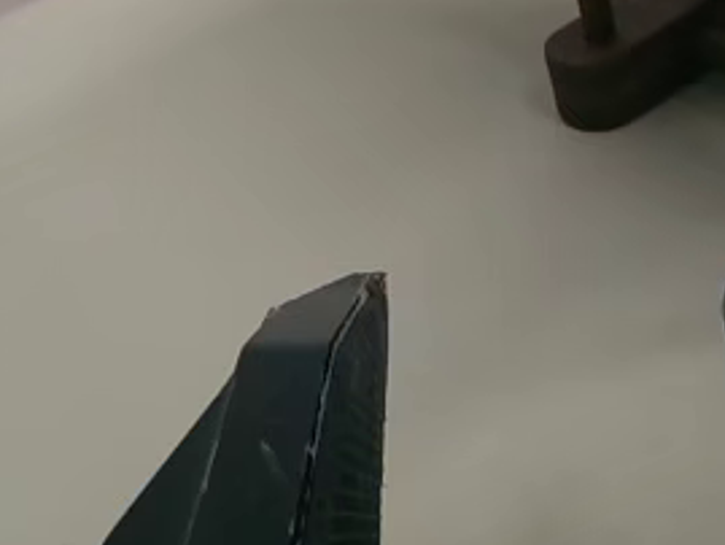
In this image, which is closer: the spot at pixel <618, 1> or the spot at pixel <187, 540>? The spot at pixel <187, 540>.
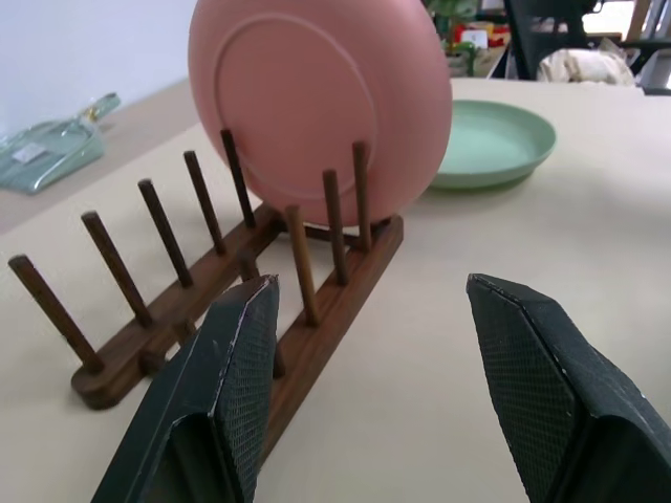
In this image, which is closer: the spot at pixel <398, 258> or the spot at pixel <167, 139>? The spot at pixel <398, 258>.
